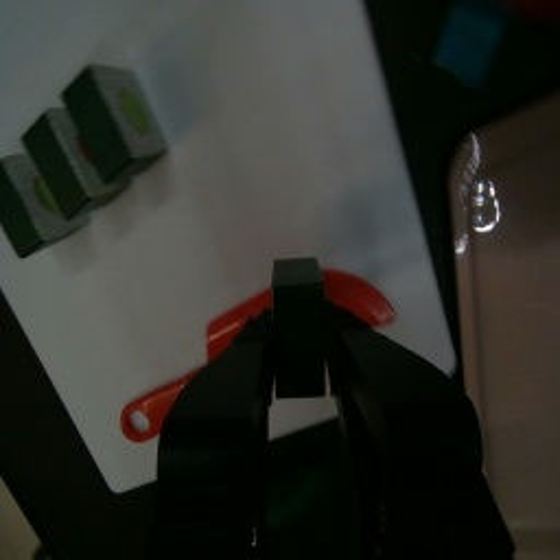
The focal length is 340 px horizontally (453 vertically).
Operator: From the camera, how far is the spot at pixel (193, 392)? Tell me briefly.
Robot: Maybe 0.083 m.
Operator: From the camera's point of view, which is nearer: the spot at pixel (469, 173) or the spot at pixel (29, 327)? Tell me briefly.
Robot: The nearer one is the spot at pixel (469, 173).
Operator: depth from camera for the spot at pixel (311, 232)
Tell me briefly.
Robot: Around 0.194 m.
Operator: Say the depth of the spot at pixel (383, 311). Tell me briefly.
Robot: The spot at pixel (383, 311) sits about 0.192 m away.
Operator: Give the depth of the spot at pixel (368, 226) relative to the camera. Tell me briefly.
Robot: 0.186 m or so.
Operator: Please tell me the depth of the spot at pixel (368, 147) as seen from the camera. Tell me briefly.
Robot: It's roughly 0.178 m from the lens.
